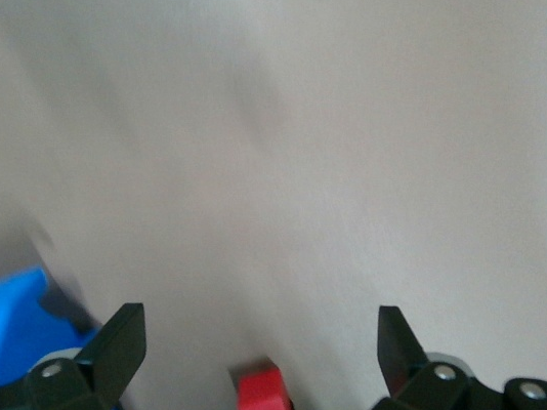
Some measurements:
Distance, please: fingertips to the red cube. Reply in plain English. The gap is 7.1 in.
